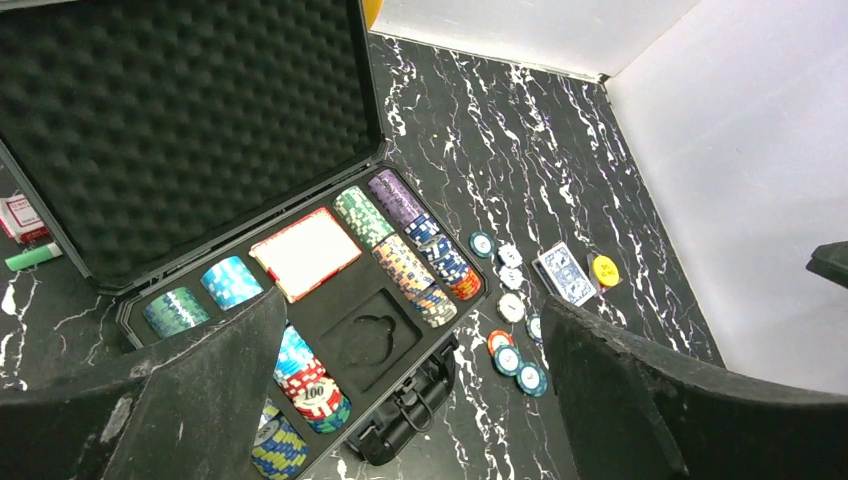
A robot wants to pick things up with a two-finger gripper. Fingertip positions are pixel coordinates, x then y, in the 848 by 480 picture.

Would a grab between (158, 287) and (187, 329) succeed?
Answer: Yes

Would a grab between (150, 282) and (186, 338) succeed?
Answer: Yes

